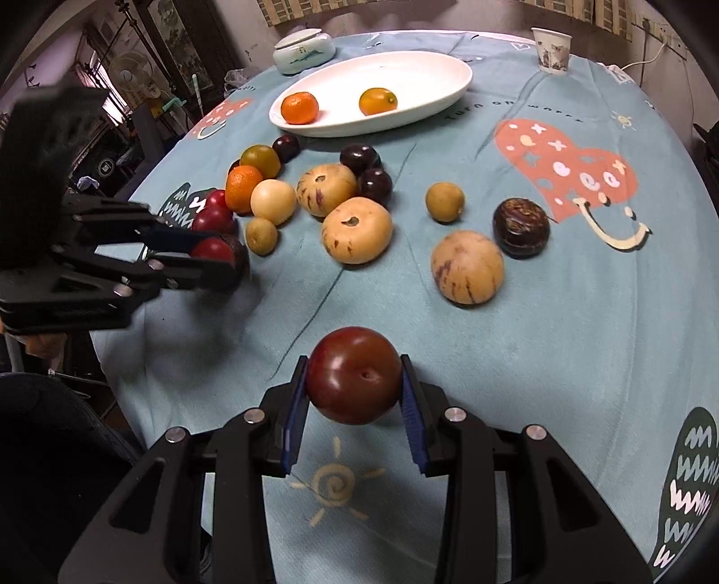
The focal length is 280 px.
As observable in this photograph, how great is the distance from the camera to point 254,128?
33.0cm

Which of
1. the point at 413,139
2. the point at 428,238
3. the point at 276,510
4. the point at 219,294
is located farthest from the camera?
the point at 413,139

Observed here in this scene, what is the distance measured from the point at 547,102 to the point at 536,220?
240mm

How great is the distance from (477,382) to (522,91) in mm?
359

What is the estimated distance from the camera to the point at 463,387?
0.432 feet

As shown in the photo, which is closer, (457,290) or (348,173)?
(457,290)

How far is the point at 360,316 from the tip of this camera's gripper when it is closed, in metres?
0.04

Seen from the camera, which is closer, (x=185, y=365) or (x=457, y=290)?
(x=457, y=290)

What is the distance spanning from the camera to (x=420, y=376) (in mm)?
140

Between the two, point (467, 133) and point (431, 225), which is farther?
point (467, 133)

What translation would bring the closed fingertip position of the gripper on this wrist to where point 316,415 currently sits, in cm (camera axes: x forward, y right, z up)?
(1.3, -2.3, -3.2)

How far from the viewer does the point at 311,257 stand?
0.19m

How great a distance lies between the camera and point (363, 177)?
18.4 centimetres

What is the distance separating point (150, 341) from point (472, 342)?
26.2 centimetres

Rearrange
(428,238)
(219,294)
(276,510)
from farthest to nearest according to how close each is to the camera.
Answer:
(219,294) > (428,238) > (276,510)

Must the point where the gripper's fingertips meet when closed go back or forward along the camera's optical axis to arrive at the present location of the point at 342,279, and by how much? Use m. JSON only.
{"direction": "forward", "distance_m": 0.051}

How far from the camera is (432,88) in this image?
26.1cm

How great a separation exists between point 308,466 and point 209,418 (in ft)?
0.26

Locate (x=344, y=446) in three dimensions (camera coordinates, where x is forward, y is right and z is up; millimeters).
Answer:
(131, -6, -82)

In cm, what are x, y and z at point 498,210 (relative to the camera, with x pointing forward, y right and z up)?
(15.5, 9.1, 5.3)

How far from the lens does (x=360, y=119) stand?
204 mm

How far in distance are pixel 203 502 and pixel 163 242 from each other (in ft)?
0.57

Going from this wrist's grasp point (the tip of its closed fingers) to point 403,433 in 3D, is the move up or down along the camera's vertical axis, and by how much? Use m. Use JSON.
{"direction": "down", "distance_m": 0.036}

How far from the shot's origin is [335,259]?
0.17 metres

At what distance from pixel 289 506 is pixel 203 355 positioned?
0.12m

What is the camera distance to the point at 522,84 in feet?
0.80

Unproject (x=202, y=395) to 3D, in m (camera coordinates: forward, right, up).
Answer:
(0.164, -0.109, -0.072)
